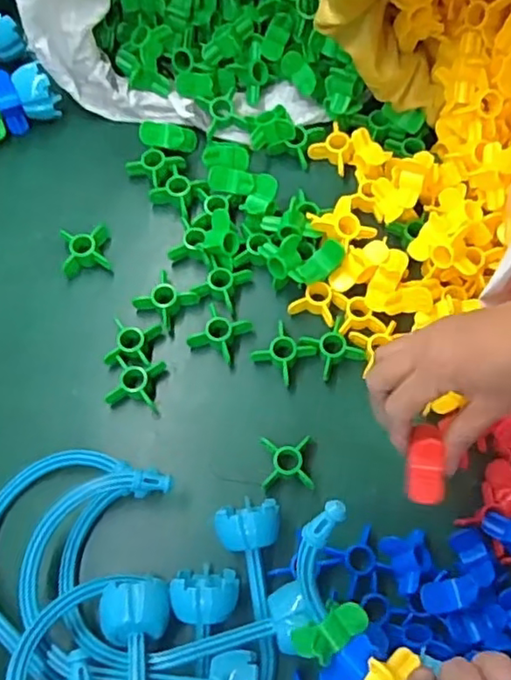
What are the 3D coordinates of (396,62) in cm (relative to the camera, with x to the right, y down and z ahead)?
(12.5, -24.2, 55.1)

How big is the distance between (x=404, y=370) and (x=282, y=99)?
342 millimetres

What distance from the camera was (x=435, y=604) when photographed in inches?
16.60

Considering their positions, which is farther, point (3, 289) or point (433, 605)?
point (3, 289)

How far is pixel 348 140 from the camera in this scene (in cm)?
58.9

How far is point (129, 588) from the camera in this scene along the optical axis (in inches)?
16.93

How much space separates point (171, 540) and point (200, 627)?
7.8 cm

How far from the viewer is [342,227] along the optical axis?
536 millimetres

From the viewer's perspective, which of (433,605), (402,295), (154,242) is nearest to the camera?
(433,605)

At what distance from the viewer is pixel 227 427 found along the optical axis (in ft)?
1.71

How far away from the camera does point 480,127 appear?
1.740 feet

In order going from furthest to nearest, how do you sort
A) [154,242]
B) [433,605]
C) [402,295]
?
[154,242] > [402,295] > [433,605]

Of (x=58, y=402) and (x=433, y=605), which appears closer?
(x=433, y=605)

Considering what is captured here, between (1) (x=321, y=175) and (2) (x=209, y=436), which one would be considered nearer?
(2) (x=209, y=436)

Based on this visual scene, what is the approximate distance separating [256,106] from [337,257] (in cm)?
19.1

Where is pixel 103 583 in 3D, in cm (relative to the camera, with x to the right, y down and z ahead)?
(-10.5, 17.1, 43.8)

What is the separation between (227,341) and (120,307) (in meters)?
0.10

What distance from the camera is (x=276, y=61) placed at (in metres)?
0.60

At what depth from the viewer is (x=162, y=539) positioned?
490 millimetres

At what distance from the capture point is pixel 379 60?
0.55 meters

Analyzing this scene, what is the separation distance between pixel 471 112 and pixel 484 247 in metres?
0.12

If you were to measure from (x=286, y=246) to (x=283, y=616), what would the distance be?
289mm

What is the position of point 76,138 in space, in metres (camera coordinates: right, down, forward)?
(-0.166, -0.189, 0.615)
